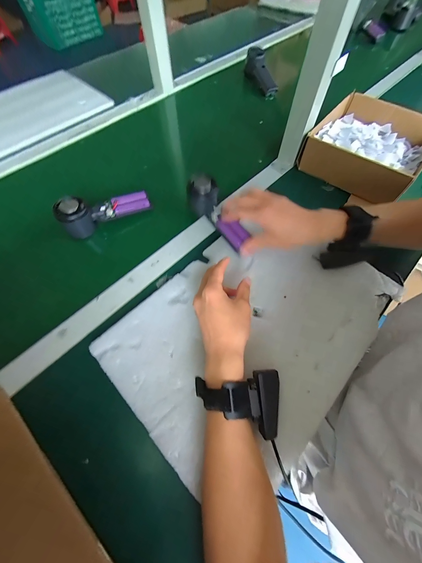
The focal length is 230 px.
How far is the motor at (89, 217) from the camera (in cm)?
41.2
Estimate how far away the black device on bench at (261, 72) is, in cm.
65.9
